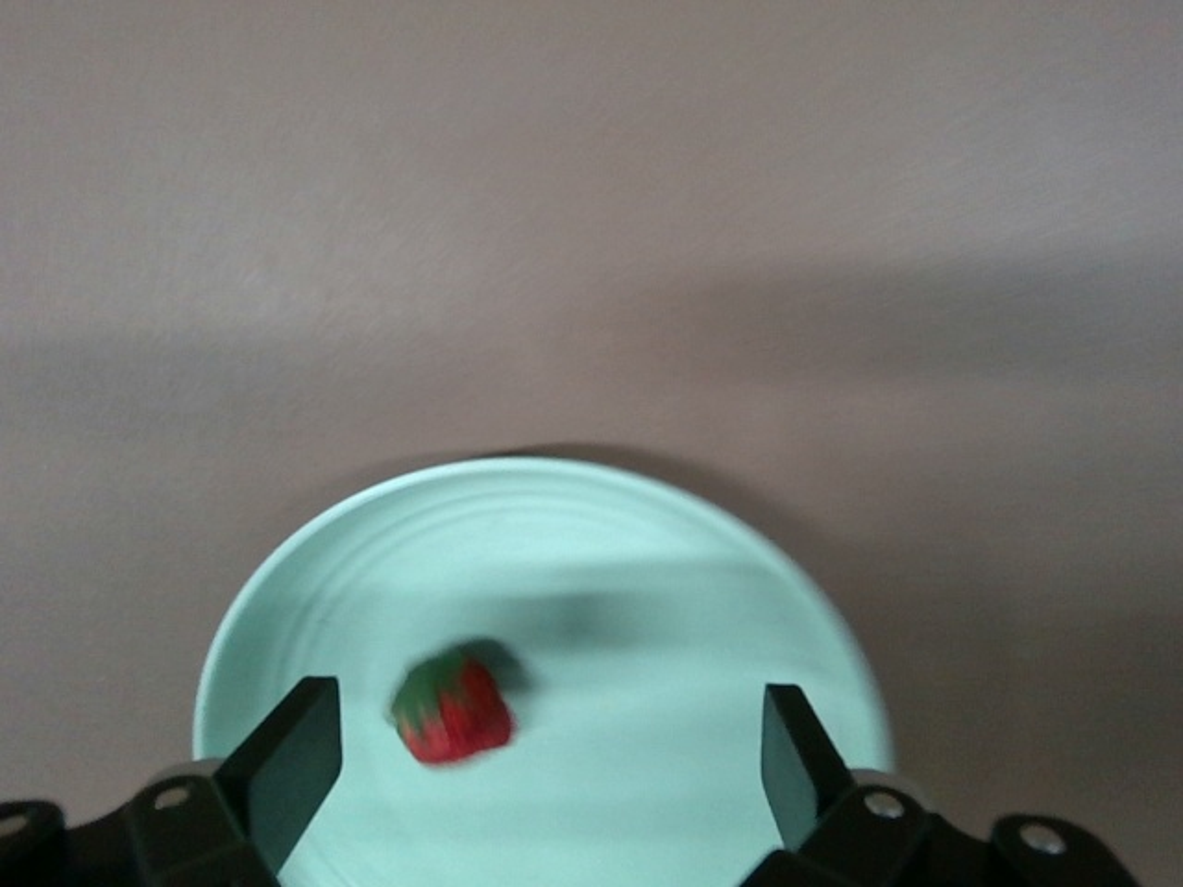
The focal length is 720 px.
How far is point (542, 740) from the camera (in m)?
0.224
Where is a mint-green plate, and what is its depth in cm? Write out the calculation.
Position in the image: (647, 610)
Edge pixels: (204, 672), (867, 672)
Size in pixels = 867 − 204 = 663 px
Physical size ≈ 18.3 cm
Depth = focal length × physical size / size in pixels = 720 × 18.3 / 663 = 19.9 cm
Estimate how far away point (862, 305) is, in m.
0.193
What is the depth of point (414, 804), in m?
0.232
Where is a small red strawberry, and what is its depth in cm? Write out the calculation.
Position in the image: (450, 710)
Edge pixels: (398, 730), (498, 687)
Size in pixels = √((498 − 398)² + (730 − 687)²) = 109 px
Physical size ≈ 3.0 cm
Depth = focal length × physical size / size in pixels = 720 × 3.0 / 109 = 19.8 cm
